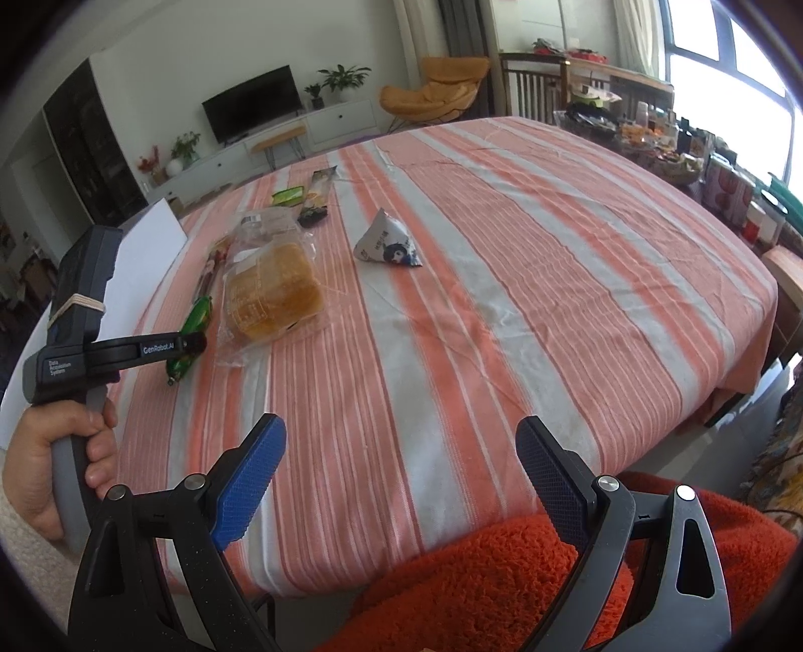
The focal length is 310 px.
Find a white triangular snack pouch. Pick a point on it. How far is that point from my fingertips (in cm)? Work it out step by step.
Where the fingertips would meet: at (399, 416), depth ≈ 12.9 cm
White triangular snack pouch: at (386, 240), depth ≈ 26.5 cm
Ahead = object depth - fingertip depth = 26.5 - 12.9 = 13.6 cm
Right of the fingertips ≈ -1.1 cm
Down from the fingertips ≈ -11.6 cm
Total distance = √(ahead² + right² + down²) = √(13.6² + (-1.1)² + (-11.6)²) = 17.9 cm
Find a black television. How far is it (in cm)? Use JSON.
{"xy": [269, 96], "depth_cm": 203.9}
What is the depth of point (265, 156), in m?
2.336
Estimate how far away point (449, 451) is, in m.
0.164
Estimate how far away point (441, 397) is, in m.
0.187
